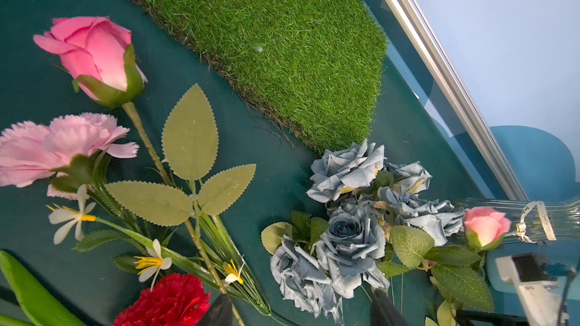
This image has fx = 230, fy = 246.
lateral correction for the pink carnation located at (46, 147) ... left
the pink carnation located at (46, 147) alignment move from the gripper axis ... 15 cm to the left, 4 cm up
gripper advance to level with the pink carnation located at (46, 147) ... 6 cm
